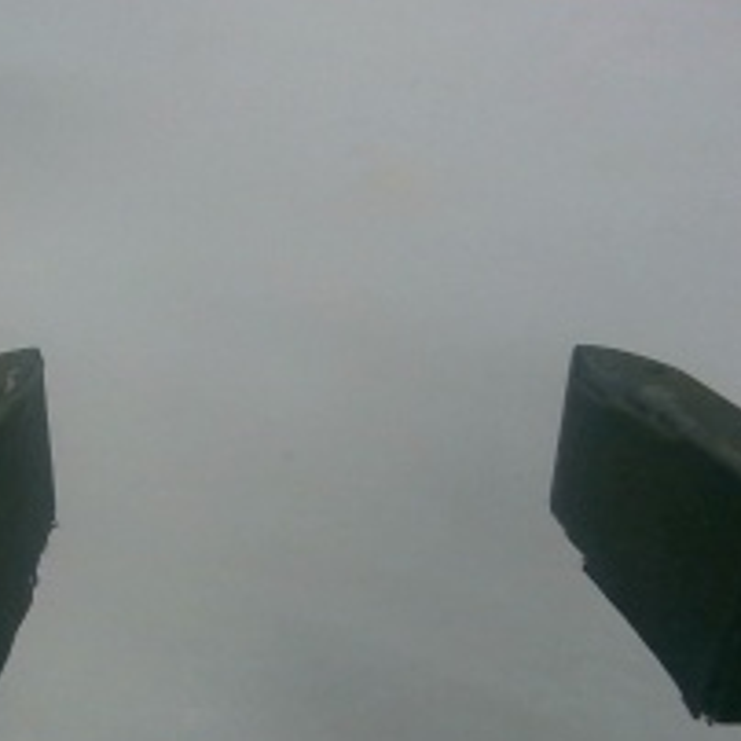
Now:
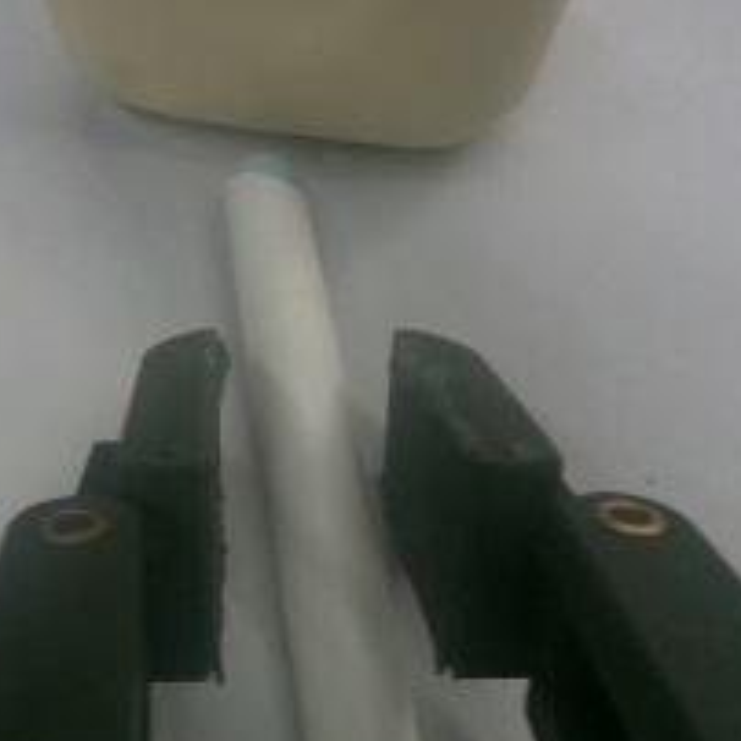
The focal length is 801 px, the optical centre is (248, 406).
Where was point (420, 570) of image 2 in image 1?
on the gripper
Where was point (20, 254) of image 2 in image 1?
out of view
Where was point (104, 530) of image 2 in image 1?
on the gripper
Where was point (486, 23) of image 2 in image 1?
out of view
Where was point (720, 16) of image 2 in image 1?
out of view
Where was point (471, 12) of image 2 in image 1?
out of view
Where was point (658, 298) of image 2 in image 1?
out of view
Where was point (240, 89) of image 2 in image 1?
out of view
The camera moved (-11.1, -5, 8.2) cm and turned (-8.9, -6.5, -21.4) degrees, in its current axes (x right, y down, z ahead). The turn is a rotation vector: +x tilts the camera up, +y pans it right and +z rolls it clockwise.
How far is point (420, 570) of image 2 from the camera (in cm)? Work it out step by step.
Same point in image 1: it moves with the camera, so can't triangulate
Depth ≈ 8.7 cm
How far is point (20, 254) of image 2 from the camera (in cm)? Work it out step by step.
Same point in image 1: out of view, so can't triangulate
Depth ≈ 12.9 cm
